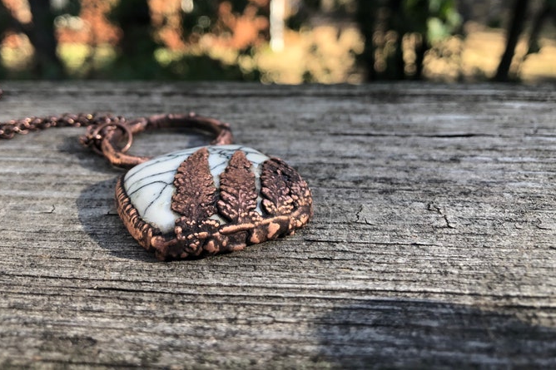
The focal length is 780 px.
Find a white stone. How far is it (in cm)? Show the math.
Position in the image: (161, 178)
Endpoints: (130, 199), (256, 150)
Apparent span = √((256 − 130)² + (199 − 150)²) = 135 px
Physical span ≈ 2.2 cm
Depth = focal length × physical span ÷ apparent span = 780 × 2.2 ÷ 135 = 12.7 cm
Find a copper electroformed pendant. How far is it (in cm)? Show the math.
Position in the image: (208, 194)
Endpoints: (116, 185), (311, 204)
Apparent span = √((311 − 116)² + (204 − 185)²) = 196 px
Physical span ≈ 3.0 cm
Depth = focal length × physical span ÷ apparent span = 780 × 3.0 ÷ 196 = 11.9 cm
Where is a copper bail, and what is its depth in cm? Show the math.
Position in the image: (153, 123)
Endpoints: (95, 148), (225, 123)
Apparent span = √((225 − 95)² + (148 − 123)²) = 132 px
Physical span ≈ 2.6 cm
Depth = focal length × physical span ÷ apparent span = 780 × 2.6 ÷ 132 = 15.4 cm
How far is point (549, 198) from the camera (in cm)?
12.9
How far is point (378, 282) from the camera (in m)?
0.112
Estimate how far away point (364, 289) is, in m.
0.111
